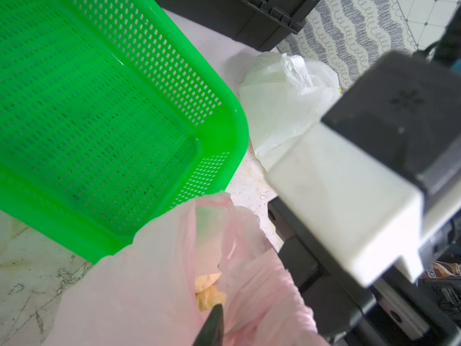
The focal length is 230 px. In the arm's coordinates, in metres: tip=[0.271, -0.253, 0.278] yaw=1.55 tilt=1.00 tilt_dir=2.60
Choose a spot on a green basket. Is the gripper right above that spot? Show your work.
Green basket: at (91, 122)
Going straight down, the gripper lands at: (129, 291)
Error right in the picture ≈ -0.082 m
Error up in the picture ≈ 0.194 m
Picture right, in the arm's axes = (cos(yaw), sin(yaw)) = (cos(1.55), sin(1.55)) = (0.021, 1.000)
Picture up, in the arm's axes = (-sin(yaw), cos(yaw)) = (-1.000, 0.021)
Move = error right · picture right + error up · picture up = -0.082 · (0.021, 1.000) + 0.194 · (-1.000, 0.021) = (-0.196, -0.078) m
Goal = tip + move = (0.271, -0.253) + (-0.196, -0.078) = (0.075, -0.331) m
Distance to move = √((-0.196)² + (-0.078)²) = 0.211 m
Lined up (within 0.02 m)? 0.211 ≥ 0.02, so no
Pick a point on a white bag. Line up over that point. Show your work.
White bag: at (290, 92)
Going straight down, the gripper lands at: (129, 291)
Error right in the picture ≈ 0.174 m
Error up in the picture ≈ 0.295 m
Picture right, in the arm's axes = (cos(yaw), sin(yaw)) = (cos(1.55), sin(1.55)) = (0.021, 1.000)
Picture up, in the arm's axes = (-sin(yaw), cos(yaw)) = (-1.000, 0.021)
Move = error right · picture right + error up · picture up = 0.174 · (0.021, 1.000) + 0.295 · (-1.000, 0.021) = (-0.291, 0.180) m
Goal = tip + move = (0.271, -0.253) + (-0.291, 0.180) = (-0.020, -0.073) m
Distance to move = √((-0.291)² + 0.180²) = 0.342 m
Lined up already (within 0.02 m)? 0.342 ≥ 0.02, so no
